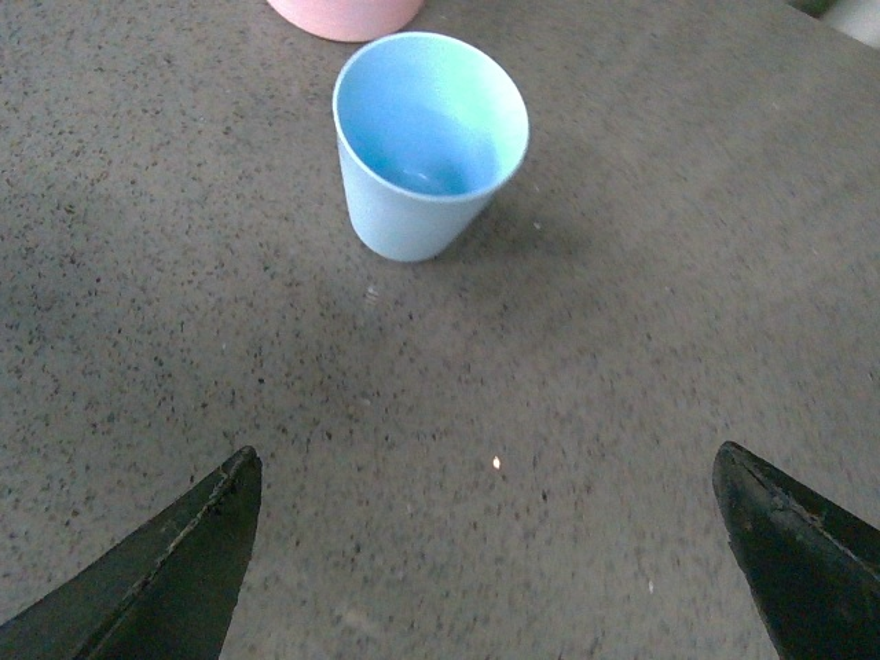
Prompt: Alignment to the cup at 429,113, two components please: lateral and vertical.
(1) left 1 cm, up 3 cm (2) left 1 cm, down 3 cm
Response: 1

